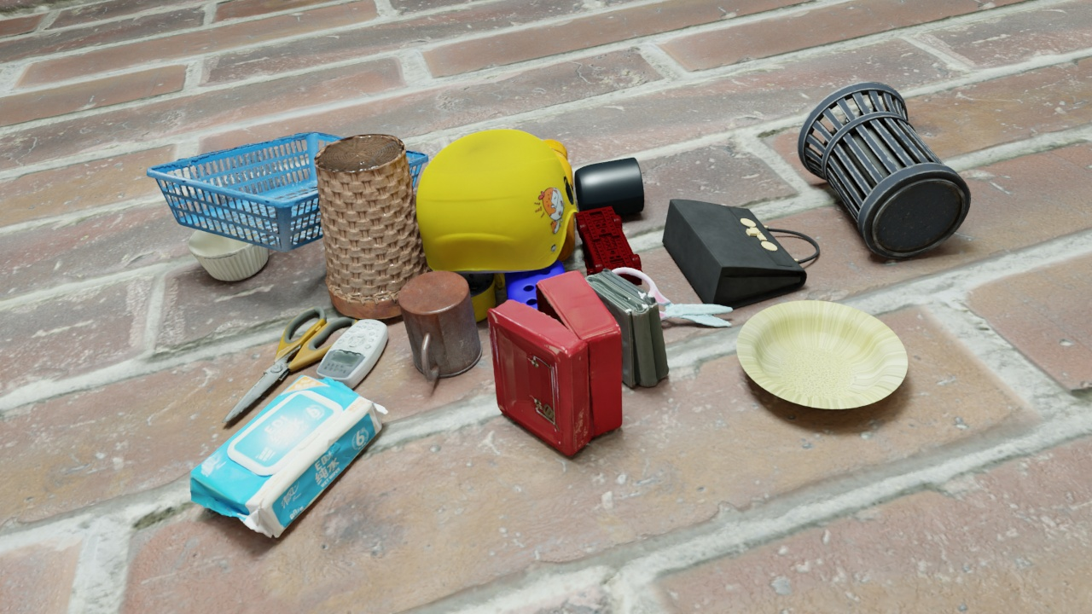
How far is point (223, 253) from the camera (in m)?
1.170
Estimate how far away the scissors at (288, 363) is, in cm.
102.0
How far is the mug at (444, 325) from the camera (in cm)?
96.7
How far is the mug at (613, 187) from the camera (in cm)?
122.6
